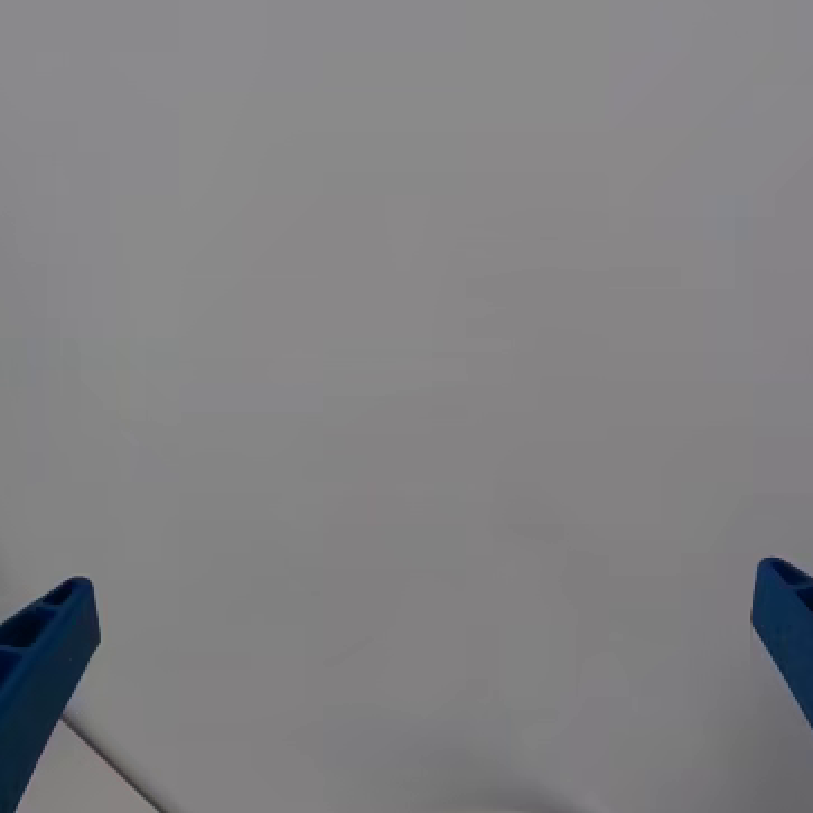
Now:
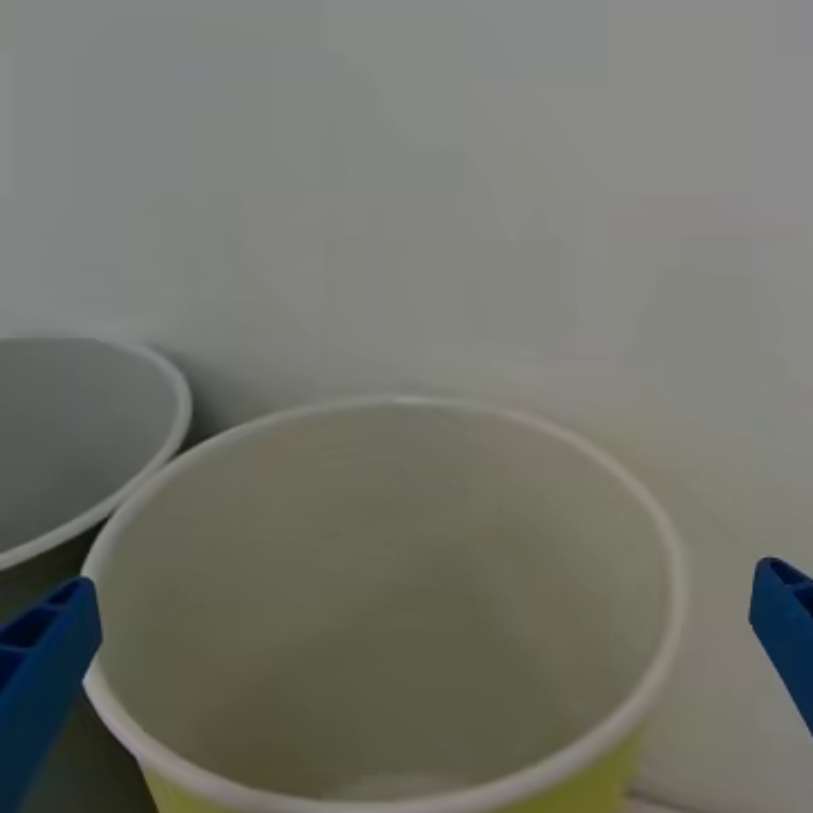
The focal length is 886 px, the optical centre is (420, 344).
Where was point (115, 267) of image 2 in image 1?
[741, 799]
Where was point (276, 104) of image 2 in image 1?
out of view
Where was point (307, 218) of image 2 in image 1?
out of view
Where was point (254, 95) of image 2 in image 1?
out of view
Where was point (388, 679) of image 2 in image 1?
out of view
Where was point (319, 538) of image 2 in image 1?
out of view
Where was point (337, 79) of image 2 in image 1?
out of view
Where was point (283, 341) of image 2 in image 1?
out of view
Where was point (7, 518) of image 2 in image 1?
out of view
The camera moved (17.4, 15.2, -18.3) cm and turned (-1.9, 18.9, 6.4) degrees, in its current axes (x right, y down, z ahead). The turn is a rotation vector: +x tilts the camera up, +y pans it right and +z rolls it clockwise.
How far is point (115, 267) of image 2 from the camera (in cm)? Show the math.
Same point in image 1: (741, 799)
Lens distortion: small
Corrected for the turn = (741, 799) rotated by (1.9, -18.9, -6.4) degrees = (476, 714)
Disparity in y = 714 − 267 = 447 px
Pixels from centre = 714 − 344 = 370 px
Depth = (focal length × move down − pixels from centre × move ahead) / disparity = (886 × 15.2 − 370 × (-18.3)) / 447 = (13467.2 − (-6771)) / 447 = 20238.2 / 447 = 45.3 cm
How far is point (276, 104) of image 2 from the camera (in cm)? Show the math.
Same point in image 1: out of view, so can't triangulate
Depth by eye ≈ 38.1 cm
